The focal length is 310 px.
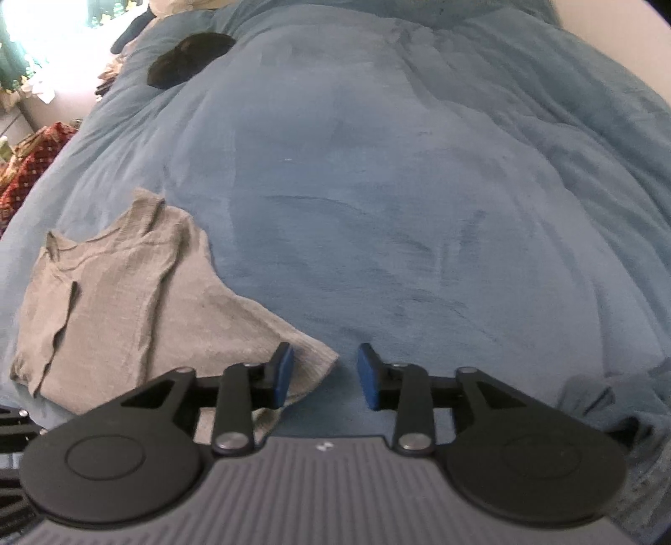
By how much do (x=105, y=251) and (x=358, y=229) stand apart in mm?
265

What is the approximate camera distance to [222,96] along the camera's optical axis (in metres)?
0.40

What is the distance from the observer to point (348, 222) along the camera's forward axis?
20.9 centimetres

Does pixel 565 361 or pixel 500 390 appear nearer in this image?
pixel 500 390

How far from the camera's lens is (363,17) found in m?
0.68

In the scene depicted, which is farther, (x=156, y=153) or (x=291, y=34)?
(x=291, y=34)

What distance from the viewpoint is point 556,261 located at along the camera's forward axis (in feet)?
0.66

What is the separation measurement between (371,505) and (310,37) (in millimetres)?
707

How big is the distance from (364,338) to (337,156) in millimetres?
157

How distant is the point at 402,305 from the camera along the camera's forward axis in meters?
0.18

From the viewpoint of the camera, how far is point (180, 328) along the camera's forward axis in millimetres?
196

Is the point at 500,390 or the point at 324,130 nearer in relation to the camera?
the point at 500,390

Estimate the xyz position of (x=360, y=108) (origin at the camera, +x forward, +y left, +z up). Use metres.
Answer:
(0.289, -0.030, 0.177)

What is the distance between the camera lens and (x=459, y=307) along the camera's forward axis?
17.6 cm

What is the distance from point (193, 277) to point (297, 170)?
121 millimetres

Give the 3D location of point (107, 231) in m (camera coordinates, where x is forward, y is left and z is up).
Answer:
(0.294, 0.262, 0.057)

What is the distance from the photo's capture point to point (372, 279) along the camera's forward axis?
0.19m

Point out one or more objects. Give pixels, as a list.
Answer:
- red patterned cloth [29, 159]
